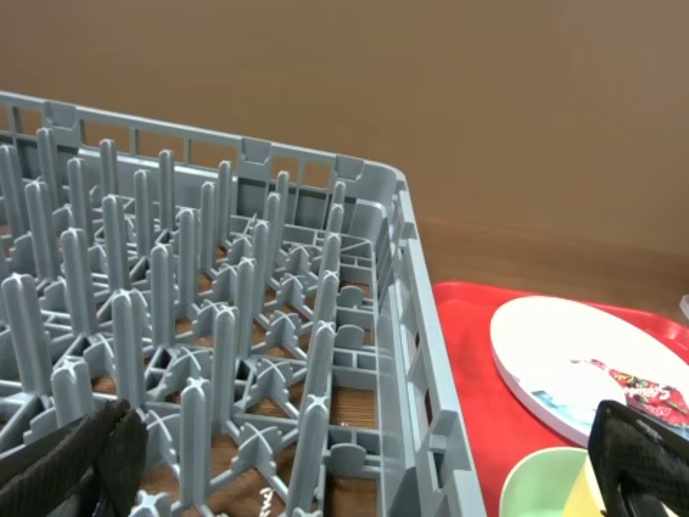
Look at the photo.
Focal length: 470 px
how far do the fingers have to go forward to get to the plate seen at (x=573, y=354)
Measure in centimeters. 26.3 centimeters
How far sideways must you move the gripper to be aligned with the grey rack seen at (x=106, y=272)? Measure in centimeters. Left: 21.0 centimeters
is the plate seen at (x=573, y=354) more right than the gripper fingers Yes
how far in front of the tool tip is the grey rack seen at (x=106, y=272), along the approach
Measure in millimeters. 258 millimeters
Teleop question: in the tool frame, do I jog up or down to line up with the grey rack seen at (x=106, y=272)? Down
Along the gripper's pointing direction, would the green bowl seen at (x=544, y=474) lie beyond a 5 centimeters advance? Yes
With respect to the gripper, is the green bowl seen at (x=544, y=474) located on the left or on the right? Right
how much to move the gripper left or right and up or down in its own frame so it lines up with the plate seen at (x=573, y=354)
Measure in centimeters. Right: 18.2 centimeters, then down: 18.3 centimeters
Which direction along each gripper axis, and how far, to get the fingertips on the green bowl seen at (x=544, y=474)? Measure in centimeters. Right: 10.1 centimeters, then down: 15.5 centimeters, then forward: 11.4 centimeters
